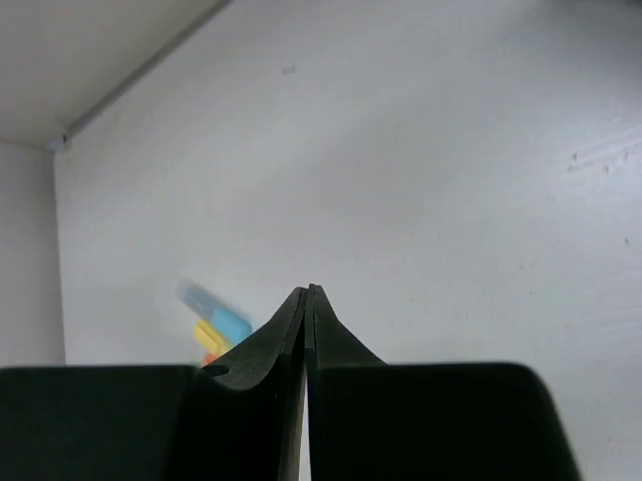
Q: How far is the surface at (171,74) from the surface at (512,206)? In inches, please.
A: 17.4 inches
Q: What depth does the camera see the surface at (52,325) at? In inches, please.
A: 25.9 inches
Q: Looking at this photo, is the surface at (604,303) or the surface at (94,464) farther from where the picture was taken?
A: the surface at (604,303)
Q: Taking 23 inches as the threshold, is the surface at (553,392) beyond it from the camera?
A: no
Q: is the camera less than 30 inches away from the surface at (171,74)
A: yes
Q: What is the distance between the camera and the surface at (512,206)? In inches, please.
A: 10.4 inches
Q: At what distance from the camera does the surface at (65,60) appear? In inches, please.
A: 20.5 inches
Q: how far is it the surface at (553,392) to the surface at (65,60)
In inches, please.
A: 25.6 inches
